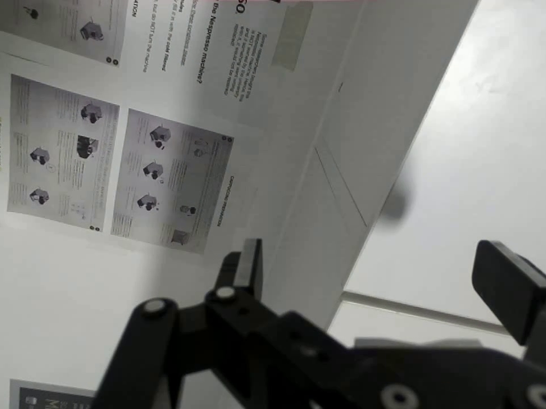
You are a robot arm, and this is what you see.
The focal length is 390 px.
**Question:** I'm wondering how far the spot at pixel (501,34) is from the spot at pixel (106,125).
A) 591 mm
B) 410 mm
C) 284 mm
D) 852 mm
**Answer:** B

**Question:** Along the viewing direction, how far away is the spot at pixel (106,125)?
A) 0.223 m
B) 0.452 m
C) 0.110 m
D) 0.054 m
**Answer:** B

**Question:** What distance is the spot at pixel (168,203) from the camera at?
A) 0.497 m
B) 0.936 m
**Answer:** A

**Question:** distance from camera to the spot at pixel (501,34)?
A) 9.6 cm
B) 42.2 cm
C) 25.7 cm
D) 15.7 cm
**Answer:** D

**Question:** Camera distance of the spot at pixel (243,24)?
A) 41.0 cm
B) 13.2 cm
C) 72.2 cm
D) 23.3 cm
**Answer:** A

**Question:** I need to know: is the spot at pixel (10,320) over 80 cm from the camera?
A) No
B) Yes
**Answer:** A

